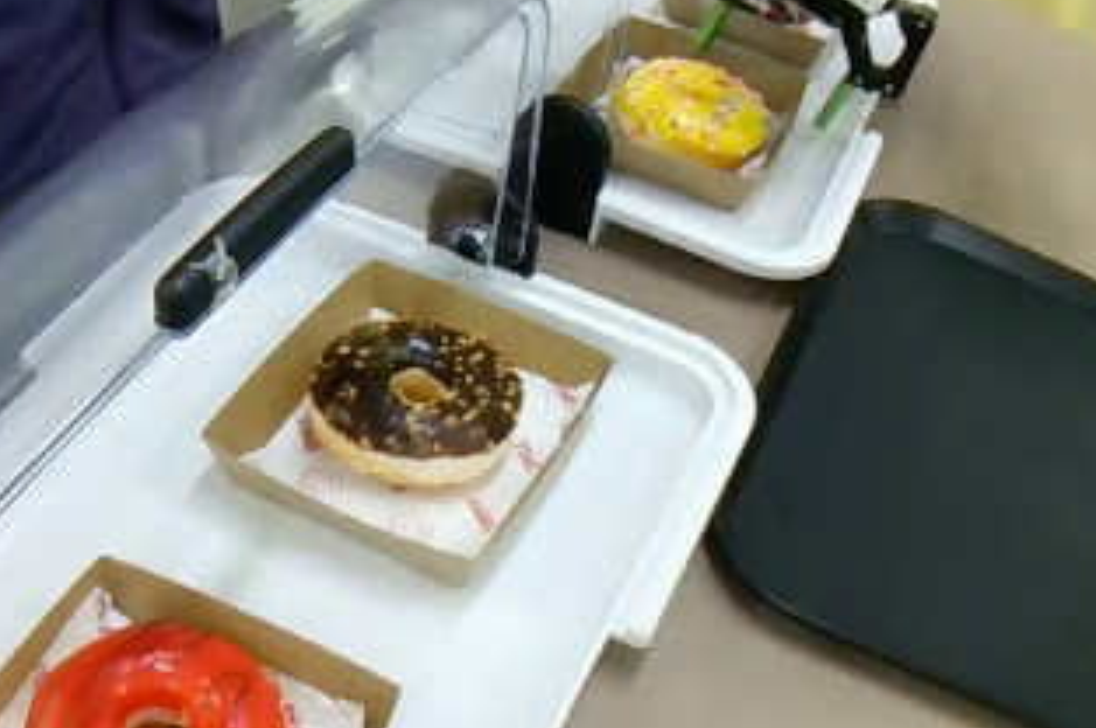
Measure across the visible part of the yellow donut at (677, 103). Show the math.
Real size ≈ 9.5 cm
Opposite edges: (620, 84), (770, 134)
Size in pixels = √((770 - 620)² + (134 - 84)²) = 158 px
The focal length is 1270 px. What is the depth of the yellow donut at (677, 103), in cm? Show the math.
Depth = focal length · real size / size in pixels = 1270 · 9.5 / 158 = 76.4 cm
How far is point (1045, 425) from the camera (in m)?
0.633
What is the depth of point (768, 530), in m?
0.564
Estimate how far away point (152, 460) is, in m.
0.547
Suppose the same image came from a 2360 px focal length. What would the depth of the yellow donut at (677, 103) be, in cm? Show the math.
Depth = focal length · real size / size in pixels = 2360 · 9.5 / 158 = 141.9 cm
